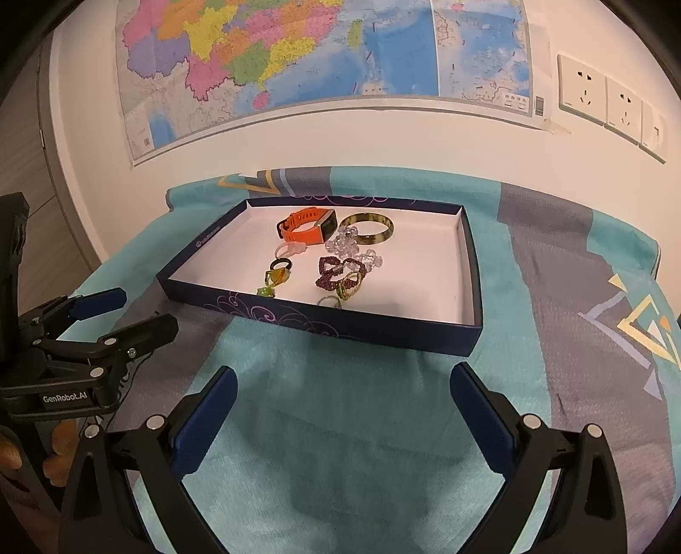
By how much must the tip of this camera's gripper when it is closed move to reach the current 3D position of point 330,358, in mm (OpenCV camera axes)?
(-9, 7, 47)

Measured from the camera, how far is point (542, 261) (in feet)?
0.739

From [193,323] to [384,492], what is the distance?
0.685 ft

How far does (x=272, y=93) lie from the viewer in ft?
1.042

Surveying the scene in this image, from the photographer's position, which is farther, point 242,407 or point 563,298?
point 563,298

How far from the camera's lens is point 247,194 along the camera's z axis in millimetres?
444

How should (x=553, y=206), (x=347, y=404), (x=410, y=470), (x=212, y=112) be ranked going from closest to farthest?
1. (x=410, y=470)
2. (x=347, y=404)
3. (x=553, y=206)
4. (x=212, y=112)

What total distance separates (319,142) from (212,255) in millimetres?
240

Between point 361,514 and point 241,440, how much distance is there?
84mm

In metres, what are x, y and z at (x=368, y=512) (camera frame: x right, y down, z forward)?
(0.014, 0.112, 0.099)

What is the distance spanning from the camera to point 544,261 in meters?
0.224

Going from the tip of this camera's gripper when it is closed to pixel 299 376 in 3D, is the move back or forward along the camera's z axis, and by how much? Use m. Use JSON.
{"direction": "forward", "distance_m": 0.038}

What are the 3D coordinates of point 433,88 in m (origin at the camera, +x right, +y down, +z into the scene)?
(0.123, -0.276, 0.252)

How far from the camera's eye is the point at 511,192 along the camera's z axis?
0.291 meters

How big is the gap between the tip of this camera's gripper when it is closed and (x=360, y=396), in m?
0.037

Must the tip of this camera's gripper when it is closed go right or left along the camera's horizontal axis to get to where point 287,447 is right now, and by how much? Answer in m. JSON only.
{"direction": "left", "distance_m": 0.033}

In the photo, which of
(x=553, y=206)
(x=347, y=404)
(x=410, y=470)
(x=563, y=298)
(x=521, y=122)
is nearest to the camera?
(x=410, y=470)

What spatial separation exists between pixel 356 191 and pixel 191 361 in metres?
0.318

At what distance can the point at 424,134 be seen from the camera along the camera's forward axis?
30.3 centimetres

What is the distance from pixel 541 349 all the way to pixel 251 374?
0.218 meters

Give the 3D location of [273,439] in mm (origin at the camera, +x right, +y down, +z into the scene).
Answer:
(-41, 87, 135)

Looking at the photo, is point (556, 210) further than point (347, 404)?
Yes

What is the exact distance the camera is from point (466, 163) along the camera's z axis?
307mm

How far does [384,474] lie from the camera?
114 millimetres

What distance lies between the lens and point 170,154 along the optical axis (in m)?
0.451

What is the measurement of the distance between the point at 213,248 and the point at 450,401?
0.978 ft

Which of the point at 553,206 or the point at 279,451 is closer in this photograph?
the point at 279,451
